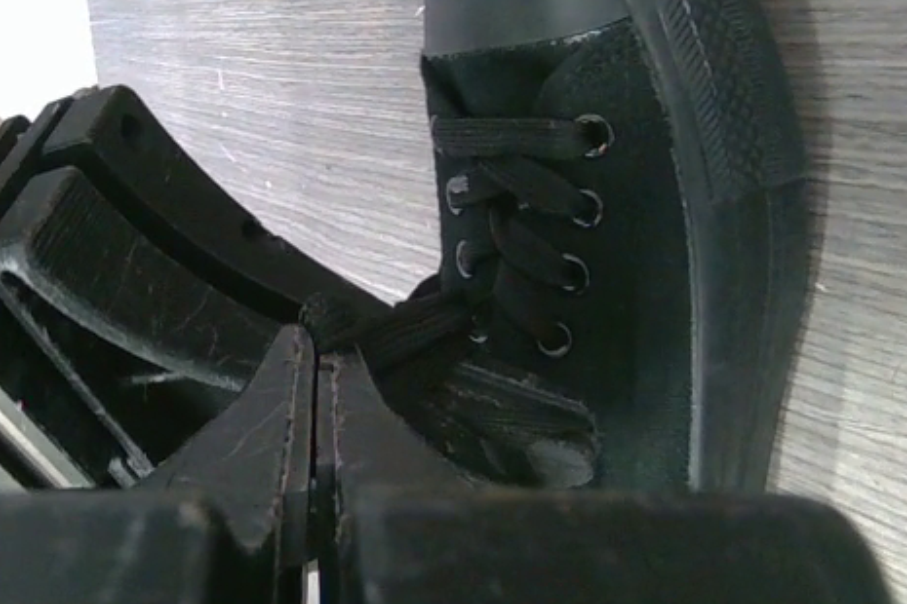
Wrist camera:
How far away from the fingertips is the shoe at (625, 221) (centimetres)? approx. 7.5 cm
